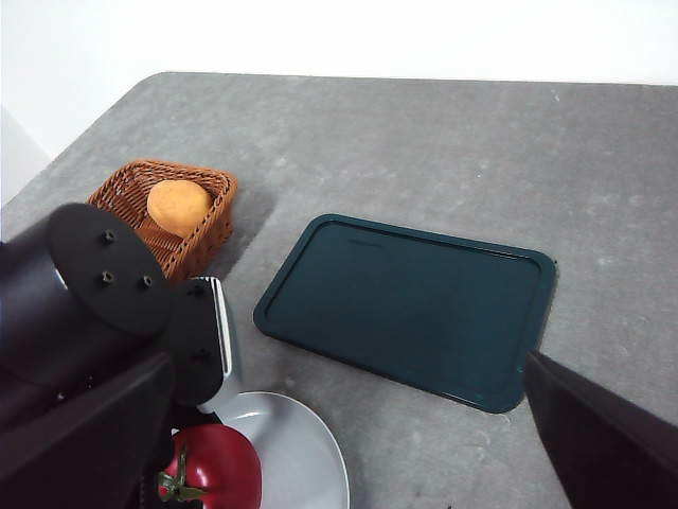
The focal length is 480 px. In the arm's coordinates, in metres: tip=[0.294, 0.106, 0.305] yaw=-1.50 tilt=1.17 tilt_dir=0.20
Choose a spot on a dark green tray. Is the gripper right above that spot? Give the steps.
Dark green tray: at (408, 308)
Spot straight below the gripper: below the picture
Offset right in the picture ≈ -0.014 m
Offset up in the picture ≈ 0.220 m
Picture right, in the arm's axes = (cos(yaw), sin(yaw)) = (cos(-1.50), sin(-1.50)) = (0.071, -0.997)
Picture up, in the arm's axes = (-sin(yaw), cos(yaw)) = (0.997, 0.071)
Move = offset right × picture right + offset up × picture up = -0.014 × (0.071, -0.997) + 0.220 × (0.997, 0.071) = (0.218, 0.030) m
New position = tip + move = (0.294, 0.106) + (0.218, 0.030) = (0.512, 0.136) m
Distance to move = √(0.218² + 0.030²) = 0.220 m
Lined up (within 0.02 m)? 0.220 ≥ 0.02, so no
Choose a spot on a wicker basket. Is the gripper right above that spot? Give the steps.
Wicker basket: at (202, 223)
Spot straight below the gripper: below the picture
Offset right in the picture ≈ -0.217 m
Offset up in the picture ≈ 0.323 m
Picture right, in the arm's axes = (cos(yaw), sin(yaw)) = (cos(-1.50), sin(-1.50)) = (0.071, -0.997)
Picture up, in the arm's axes = (-sin(yaw), cos(yaw)) = (0.997, 0.071)
Move = offset right × picture right + offset up × picture up = -0.217 × (0.071, -0.997) + 0.323 × (0.997, 0.071) = (0.307, 0.239) m
New position = tip + move = (0.294, 0.106) + (0.307, 0.239) = (0.601, 0.345) m
Distance to move = √(0.307² + 0.239²) = 0.389 m
Lined up (within 0.02 m)? 0.389 ≥ 0.02, so no
